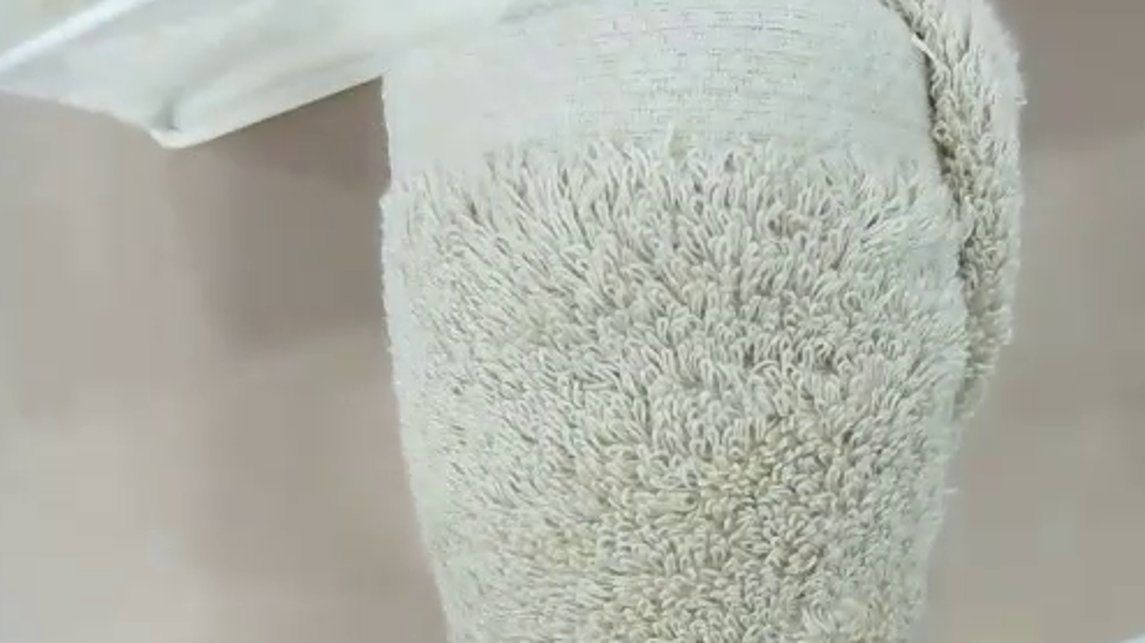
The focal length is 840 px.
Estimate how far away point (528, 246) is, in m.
0.081
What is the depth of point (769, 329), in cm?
8.1
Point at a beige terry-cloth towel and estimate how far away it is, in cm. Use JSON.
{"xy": [702, 220], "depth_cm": 7.8}
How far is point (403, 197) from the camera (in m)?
0.085
